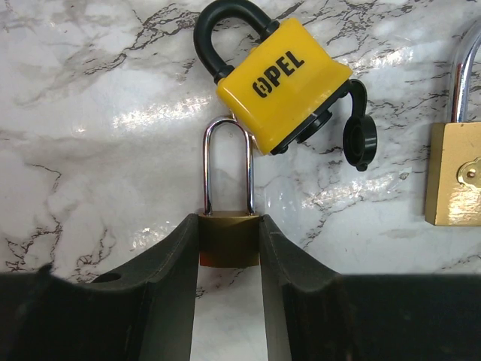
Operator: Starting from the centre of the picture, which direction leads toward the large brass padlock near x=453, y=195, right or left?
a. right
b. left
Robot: a. right
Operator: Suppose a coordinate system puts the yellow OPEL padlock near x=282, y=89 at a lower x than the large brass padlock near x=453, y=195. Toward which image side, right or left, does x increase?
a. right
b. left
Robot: a. right
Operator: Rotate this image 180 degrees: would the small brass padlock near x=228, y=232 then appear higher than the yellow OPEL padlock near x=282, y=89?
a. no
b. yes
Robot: b. yes
